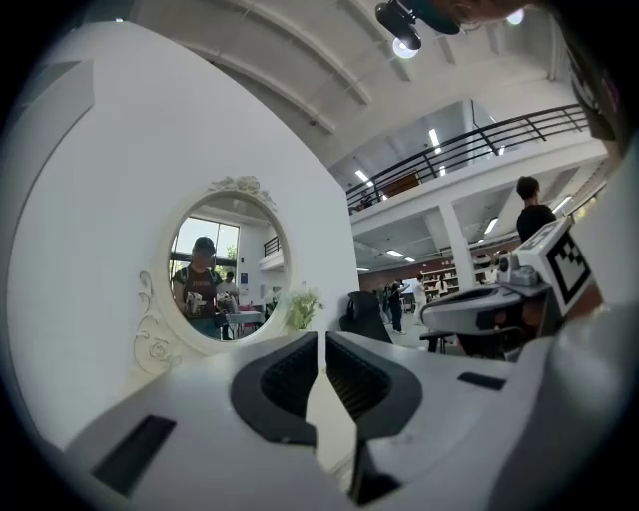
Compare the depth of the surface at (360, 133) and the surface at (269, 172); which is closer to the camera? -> the surface at (269, 172)
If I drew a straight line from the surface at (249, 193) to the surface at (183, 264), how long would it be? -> approximately 39.3 cm
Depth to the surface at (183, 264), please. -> approximately 39.9 cm
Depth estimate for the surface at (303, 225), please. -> approximately 83.5 cm
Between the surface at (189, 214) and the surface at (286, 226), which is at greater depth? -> the surface at (286, 226)
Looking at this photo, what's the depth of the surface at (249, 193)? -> approximately 59.9 cm
